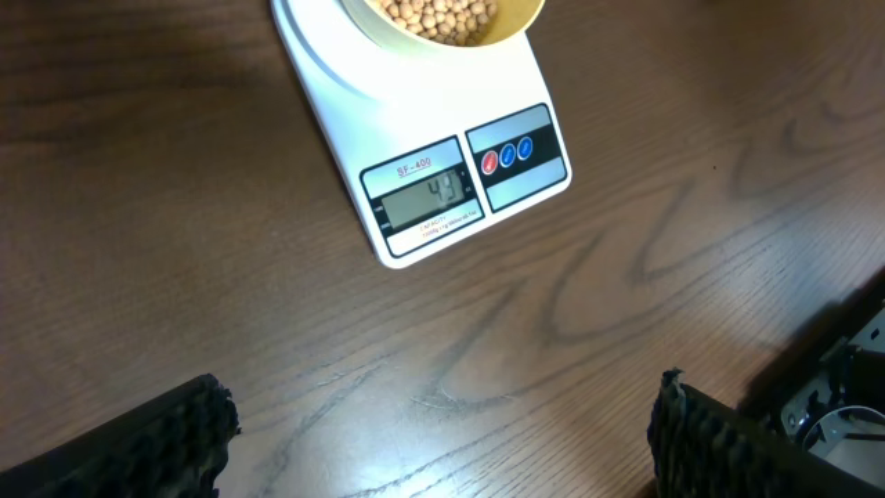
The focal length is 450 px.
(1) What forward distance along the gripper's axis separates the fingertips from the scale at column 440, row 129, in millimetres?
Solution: 208 millimetres
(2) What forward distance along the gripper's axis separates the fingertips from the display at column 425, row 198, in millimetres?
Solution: 188 millimetres
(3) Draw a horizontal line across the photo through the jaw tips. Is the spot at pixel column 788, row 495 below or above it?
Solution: Below
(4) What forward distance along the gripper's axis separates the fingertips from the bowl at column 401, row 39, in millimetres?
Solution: 164 millimetres
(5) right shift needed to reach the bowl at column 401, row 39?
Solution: No
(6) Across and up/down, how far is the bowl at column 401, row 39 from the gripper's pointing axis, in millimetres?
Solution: 21 millimetres left, then 68 millimetres up
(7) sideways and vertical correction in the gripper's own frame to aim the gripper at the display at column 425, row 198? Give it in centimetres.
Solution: 1.3 centimetres left, then 2.1 centimetres down
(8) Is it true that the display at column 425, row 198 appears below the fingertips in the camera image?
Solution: No
